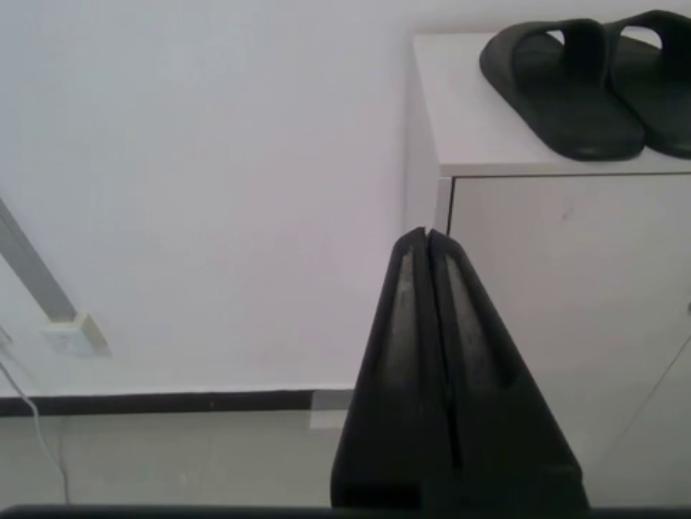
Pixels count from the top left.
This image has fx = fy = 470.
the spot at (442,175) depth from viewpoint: 329 mm.
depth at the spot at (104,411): 1099 mm.
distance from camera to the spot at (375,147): 658 mm.
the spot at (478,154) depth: 332 mm.
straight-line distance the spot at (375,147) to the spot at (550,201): 353 mm.
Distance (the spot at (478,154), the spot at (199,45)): 414 mm.
